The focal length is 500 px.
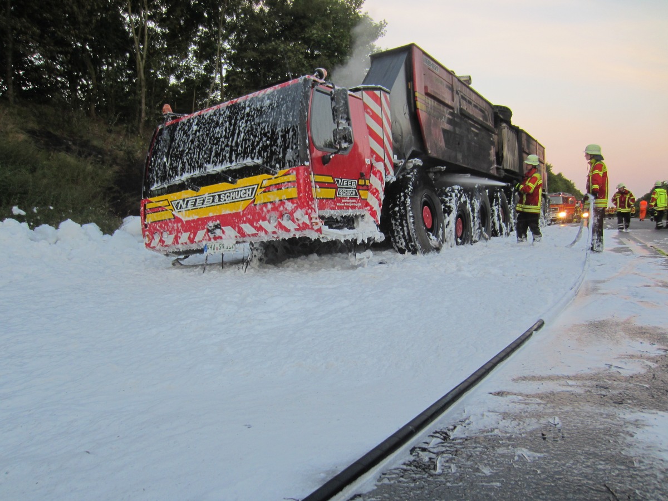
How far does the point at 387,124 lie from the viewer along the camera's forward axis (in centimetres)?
687

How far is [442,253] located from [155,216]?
4.23 m

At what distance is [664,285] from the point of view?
4.82m

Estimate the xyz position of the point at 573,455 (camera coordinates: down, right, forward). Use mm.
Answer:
(695, 810, 1683)

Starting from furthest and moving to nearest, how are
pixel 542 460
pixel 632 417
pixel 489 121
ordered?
pixel 489 121
pixel 632 417
pixel 542 460

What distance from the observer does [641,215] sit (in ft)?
94.4

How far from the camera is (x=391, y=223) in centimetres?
733

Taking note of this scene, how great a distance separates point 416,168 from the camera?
24.8 ft

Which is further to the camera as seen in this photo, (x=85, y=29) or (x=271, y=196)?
(x=85, y=29)

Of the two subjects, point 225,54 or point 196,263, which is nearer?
point 196,263

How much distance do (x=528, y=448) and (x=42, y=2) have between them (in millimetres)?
17630

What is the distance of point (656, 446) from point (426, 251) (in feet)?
18.9

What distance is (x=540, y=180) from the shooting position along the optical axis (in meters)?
9.31

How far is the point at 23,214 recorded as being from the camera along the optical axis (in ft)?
28.5

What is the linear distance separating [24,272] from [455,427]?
5535 mm

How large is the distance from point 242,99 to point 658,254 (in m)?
6.66

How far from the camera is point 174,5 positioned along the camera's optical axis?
60.9 ft

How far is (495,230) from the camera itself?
41.1 ft

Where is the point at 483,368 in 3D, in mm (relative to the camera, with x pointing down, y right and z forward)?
(603, 762, 2533)

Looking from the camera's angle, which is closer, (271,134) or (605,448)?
(605,448)

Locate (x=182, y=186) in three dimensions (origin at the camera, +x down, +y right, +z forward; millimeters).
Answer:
(-780, -1856, 6078)

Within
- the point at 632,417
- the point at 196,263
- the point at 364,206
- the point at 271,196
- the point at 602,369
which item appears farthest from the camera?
the point at 196,263

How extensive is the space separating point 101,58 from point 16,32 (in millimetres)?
4236
